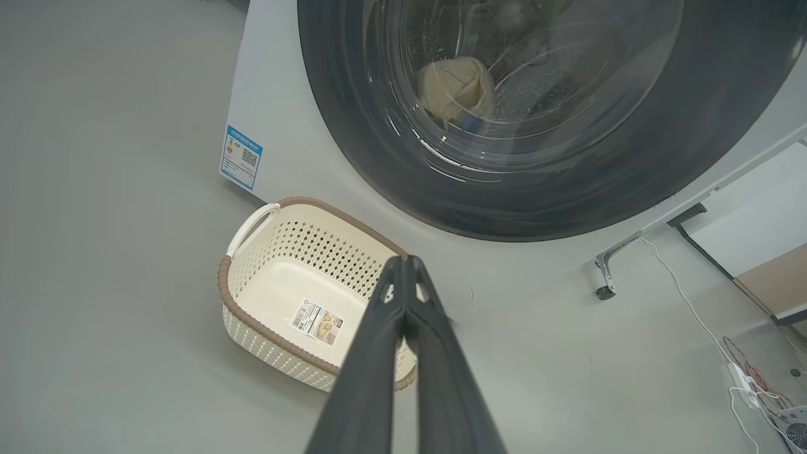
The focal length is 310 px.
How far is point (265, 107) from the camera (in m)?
0.455
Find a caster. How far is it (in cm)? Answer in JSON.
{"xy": [606, 294], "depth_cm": 110.7}
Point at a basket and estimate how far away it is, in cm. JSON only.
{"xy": [298, 272], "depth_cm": 55.6}
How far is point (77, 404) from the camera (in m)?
0.319
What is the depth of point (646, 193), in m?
0.339
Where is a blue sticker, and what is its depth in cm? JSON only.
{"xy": [242, 150], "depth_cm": 52.0}
